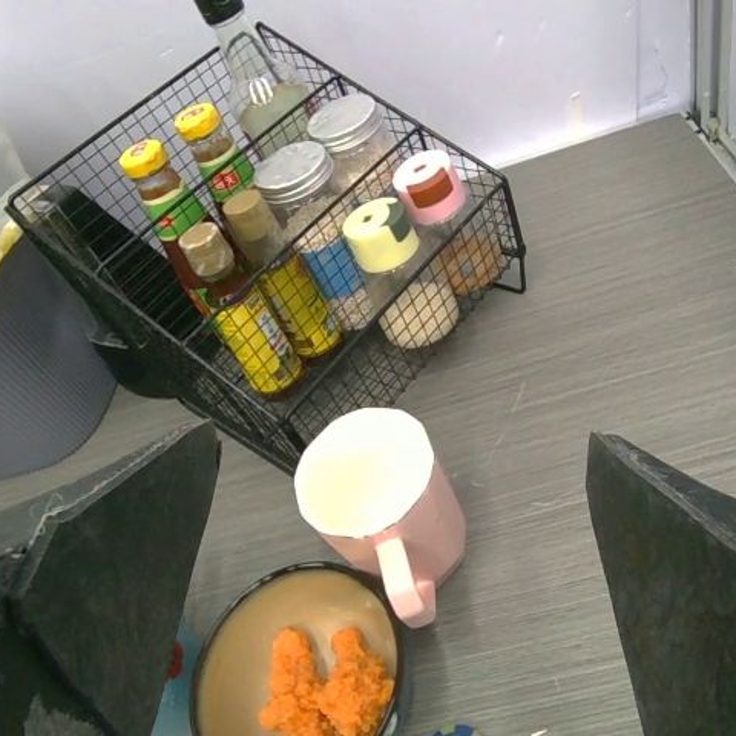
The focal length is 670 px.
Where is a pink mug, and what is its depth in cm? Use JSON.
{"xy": [373, 491], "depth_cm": 35.9}
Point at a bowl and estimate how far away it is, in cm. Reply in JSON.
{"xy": [315, 597], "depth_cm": 40.4}
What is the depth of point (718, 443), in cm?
43.7
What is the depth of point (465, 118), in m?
0.713
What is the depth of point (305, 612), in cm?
40.8
